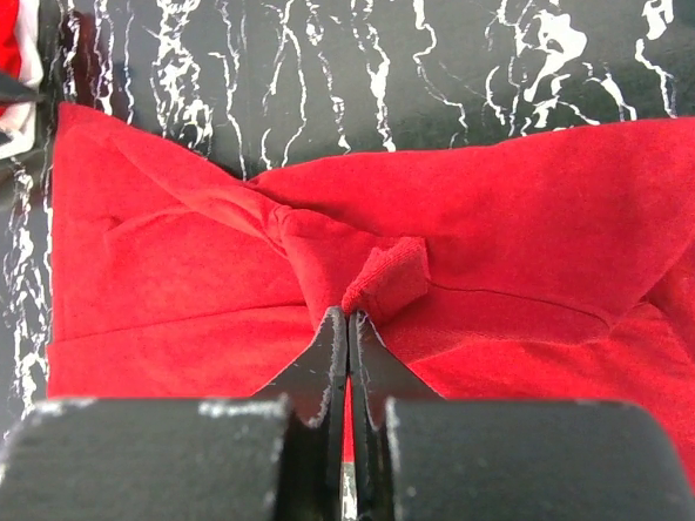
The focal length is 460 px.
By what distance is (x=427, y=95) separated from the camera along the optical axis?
0.33m

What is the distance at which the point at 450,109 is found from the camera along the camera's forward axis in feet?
1.05

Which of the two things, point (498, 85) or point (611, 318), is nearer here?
point (611, 318)

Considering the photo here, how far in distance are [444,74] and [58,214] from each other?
0.46 m

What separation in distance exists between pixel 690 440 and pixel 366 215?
22.9cm

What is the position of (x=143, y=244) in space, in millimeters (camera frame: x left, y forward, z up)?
(202, 456, 16)

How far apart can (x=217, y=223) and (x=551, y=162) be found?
27.5cm

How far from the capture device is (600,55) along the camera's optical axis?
0.28 metres

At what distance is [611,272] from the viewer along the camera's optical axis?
0.26 metres

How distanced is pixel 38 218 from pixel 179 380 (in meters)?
0.30

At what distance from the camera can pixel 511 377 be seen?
28.3 centimetres

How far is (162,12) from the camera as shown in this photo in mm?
466

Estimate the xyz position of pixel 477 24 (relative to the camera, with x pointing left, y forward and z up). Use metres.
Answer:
(-0.090, 0.314, 0.163)

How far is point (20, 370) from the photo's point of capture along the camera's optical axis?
55.2 centimetres

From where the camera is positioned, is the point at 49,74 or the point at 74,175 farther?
the point at 49,74

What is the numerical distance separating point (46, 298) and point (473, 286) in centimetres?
49.7

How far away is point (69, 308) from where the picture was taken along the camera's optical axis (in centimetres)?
50.9

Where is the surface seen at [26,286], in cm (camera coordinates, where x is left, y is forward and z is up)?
(38.8, 55.4, -3.2)

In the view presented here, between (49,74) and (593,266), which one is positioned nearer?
(593,266)

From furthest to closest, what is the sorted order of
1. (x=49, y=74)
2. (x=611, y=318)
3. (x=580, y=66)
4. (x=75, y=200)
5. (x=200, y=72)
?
(x=49, y=74)
(x=75, y=200)
(x=200, y=72)
(x=580, y=66)
(x=611, y=318)

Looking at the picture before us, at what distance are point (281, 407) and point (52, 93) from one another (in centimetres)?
65.7

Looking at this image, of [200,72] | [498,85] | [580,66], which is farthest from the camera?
[200,72]

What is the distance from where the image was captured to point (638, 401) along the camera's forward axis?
0.25m
